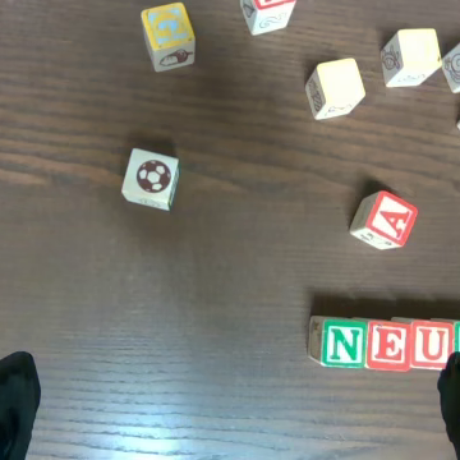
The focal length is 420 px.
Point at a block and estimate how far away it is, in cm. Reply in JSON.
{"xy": [179, 49], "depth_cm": 28.2}
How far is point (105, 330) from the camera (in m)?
0.277
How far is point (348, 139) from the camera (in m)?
0.316
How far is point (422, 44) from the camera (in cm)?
29.9
